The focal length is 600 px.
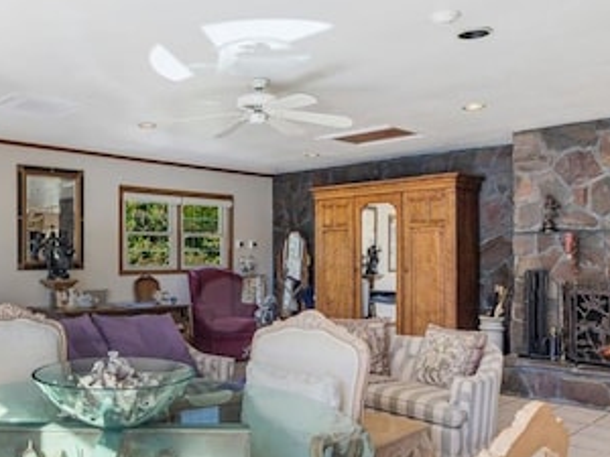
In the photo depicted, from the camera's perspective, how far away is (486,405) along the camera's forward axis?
12.8 feet

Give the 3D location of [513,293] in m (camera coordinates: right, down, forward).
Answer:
(1.95, 0.65, 6.44)

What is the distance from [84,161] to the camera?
20.5ft

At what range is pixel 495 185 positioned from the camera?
7.02 m

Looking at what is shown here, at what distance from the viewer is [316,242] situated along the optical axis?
779 cm

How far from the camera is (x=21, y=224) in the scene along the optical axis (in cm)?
561

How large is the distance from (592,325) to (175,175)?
15.0 ft

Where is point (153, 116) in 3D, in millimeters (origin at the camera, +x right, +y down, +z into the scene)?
(-1244, -912, 4763)

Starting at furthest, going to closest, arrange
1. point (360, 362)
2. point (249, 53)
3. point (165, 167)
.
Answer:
point (165, 167), point (249, 53), point (360, 362)

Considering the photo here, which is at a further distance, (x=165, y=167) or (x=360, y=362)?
(x=165, y=167)

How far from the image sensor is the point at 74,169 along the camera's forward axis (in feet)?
20.1

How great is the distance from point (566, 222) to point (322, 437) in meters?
4.53

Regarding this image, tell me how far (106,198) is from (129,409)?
15.7 feet

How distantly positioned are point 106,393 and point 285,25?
1.96 m

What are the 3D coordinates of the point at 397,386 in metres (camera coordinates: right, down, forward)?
(0.56, 1.03, 4.06)

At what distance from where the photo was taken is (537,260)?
20.4ft

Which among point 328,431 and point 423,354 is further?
point 423,354

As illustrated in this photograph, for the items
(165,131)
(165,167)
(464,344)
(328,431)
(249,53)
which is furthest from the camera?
(165,167)

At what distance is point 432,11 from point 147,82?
178 centimetres

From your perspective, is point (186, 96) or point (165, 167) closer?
point (186, 96)

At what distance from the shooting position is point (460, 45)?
11.6 feet

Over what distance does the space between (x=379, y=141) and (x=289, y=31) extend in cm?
336

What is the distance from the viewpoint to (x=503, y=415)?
525cm
